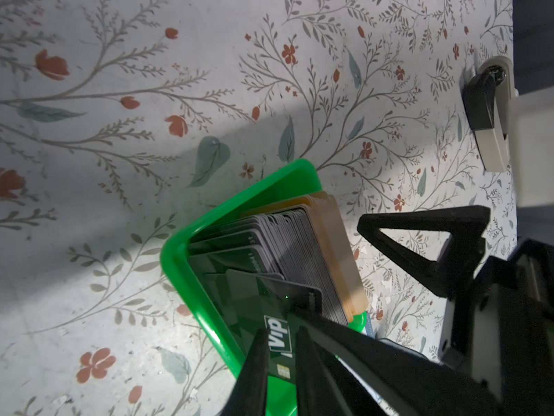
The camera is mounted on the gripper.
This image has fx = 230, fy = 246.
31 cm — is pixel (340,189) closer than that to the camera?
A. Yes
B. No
A.

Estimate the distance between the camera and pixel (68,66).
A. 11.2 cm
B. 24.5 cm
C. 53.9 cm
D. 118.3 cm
A.

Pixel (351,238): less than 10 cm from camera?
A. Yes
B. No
B.

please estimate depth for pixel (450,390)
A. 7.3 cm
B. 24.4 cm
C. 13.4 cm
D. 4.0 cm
A.

